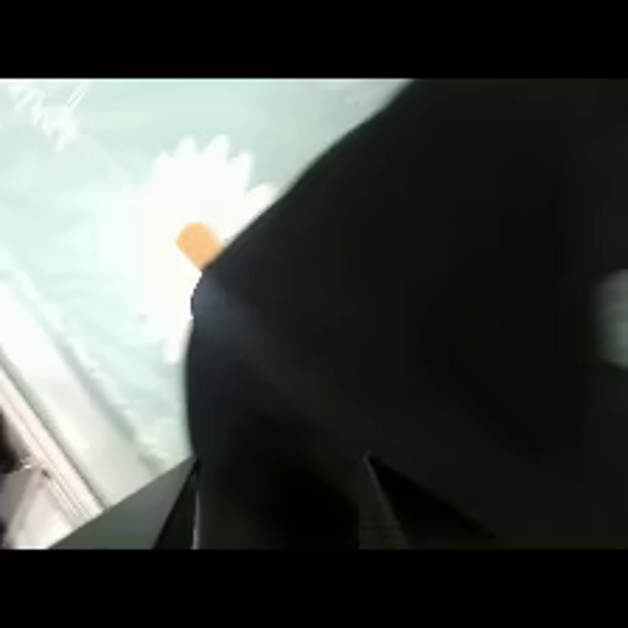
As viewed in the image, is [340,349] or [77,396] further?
[77,396]

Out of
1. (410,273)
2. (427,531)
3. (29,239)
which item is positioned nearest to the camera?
(427,531)

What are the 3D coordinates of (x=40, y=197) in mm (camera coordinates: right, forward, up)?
(-169, 468, 110)

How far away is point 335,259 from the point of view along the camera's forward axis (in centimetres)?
30.7

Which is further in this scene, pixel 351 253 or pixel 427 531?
pixel 351 253

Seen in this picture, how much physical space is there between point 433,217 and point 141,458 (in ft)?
0.894

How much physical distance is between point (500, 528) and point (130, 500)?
0.622ft

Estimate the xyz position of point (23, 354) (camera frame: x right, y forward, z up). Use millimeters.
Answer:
(-203, 525, -5)

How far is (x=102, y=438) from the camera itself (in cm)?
47.8

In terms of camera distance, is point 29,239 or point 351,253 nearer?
point 351,253

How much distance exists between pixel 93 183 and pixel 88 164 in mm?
13

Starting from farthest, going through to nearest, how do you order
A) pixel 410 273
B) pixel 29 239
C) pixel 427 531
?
pixel 29 239 → pixel 410 273 → pixel 427 531

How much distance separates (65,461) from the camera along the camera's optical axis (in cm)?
51.2

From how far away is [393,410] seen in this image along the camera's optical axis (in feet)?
0.991

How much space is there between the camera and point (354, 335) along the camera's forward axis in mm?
307

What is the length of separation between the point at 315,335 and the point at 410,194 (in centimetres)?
8.0

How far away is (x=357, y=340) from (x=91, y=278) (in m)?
0.224

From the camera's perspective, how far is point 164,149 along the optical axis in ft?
1.241

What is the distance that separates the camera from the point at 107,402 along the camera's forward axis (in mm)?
465

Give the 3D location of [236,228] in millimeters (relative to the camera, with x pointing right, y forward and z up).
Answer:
(-20, 359, 67)

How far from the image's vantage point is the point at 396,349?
0.299 metres

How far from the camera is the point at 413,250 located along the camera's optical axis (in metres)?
0.289

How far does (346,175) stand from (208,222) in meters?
0.099
